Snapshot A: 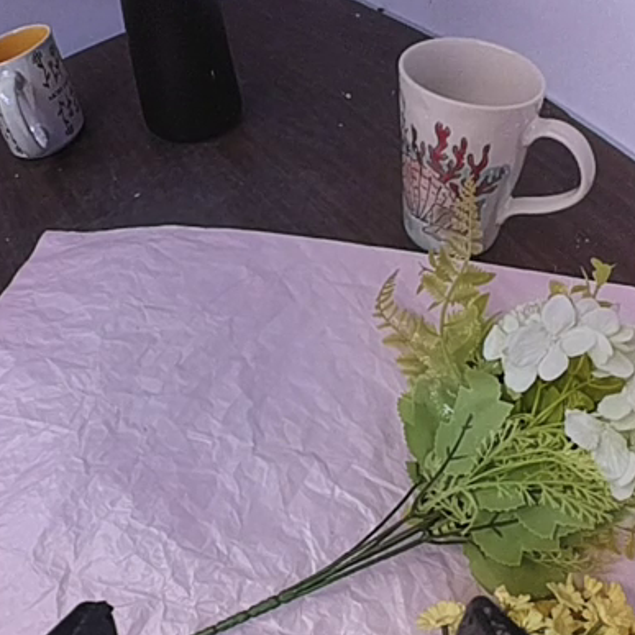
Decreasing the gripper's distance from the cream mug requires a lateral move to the right.
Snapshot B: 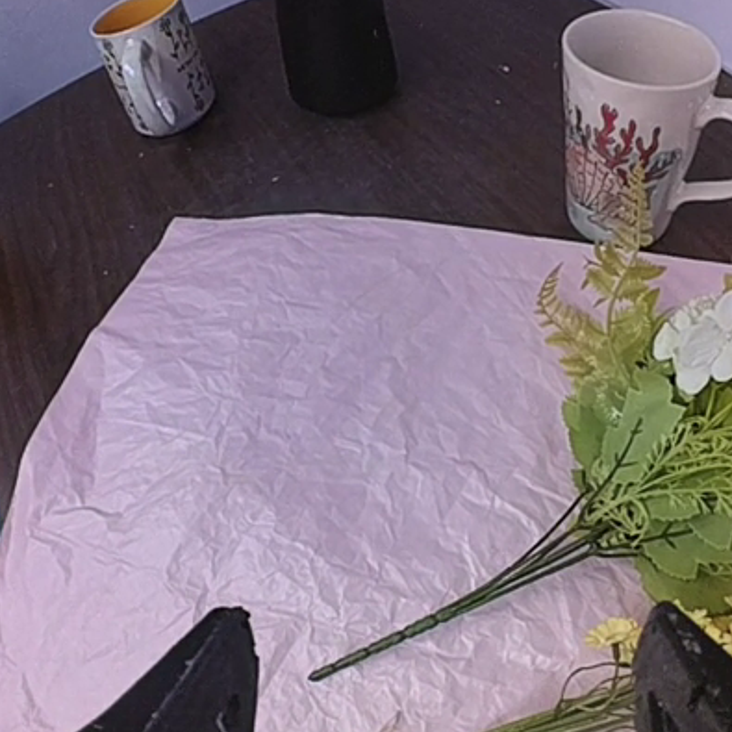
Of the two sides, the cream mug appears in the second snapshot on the right.
